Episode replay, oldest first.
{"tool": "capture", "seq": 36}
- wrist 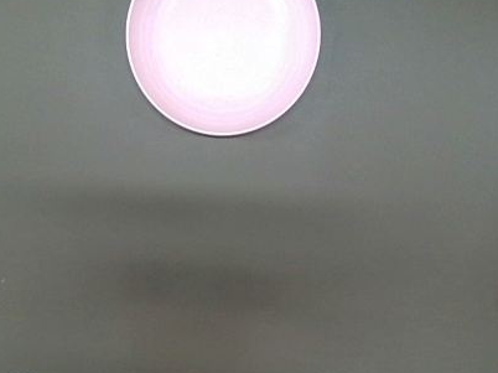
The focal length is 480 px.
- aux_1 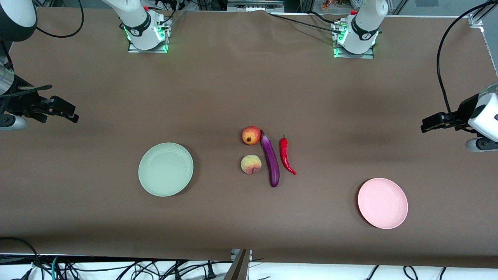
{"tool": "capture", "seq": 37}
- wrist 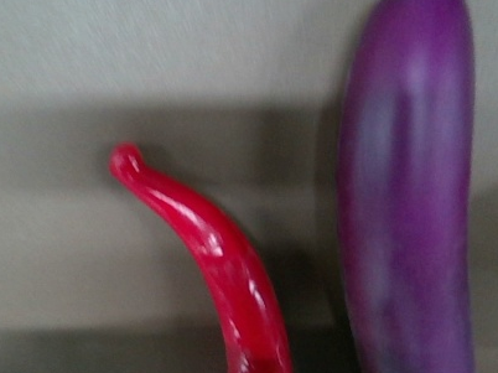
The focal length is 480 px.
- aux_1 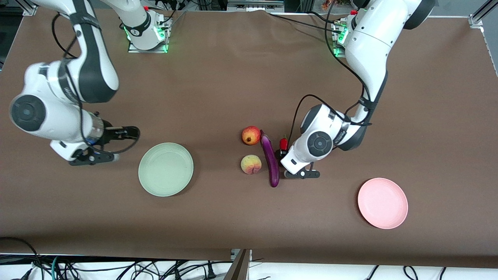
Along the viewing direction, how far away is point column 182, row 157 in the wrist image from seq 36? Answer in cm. 52.9
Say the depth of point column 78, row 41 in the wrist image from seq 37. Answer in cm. 15.0
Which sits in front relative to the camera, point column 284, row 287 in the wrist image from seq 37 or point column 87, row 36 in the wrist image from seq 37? point column 87, row 36 in the wrist image from seq 37
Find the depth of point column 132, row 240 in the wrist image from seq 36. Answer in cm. 53.8
